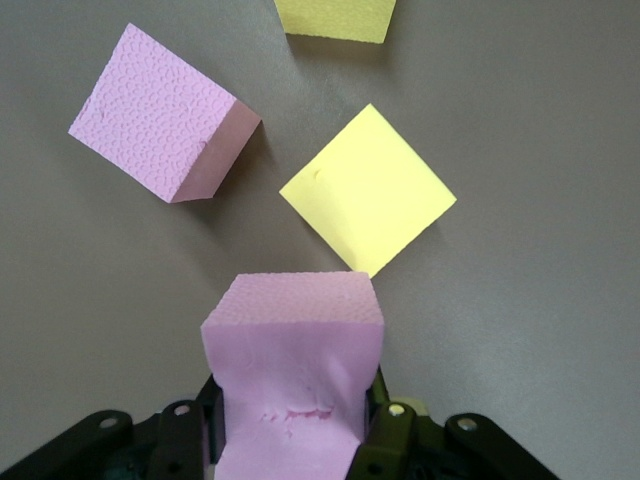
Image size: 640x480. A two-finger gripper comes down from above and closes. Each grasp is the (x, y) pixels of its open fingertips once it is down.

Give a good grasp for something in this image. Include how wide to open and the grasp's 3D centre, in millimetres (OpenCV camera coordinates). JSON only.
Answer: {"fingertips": [[309, 244], [418, 141]], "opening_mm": 82, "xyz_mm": [22, -28, 215]}

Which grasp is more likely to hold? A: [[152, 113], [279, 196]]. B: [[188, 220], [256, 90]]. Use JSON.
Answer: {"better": "B", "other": "finger_hits_object"}

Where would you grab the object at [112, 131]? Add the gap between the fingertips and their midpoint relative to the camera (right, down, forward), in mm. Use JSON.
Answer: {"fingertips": [[124, 174], [236, 76]], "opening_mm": 83, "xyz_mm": [-79, -65, 212]}

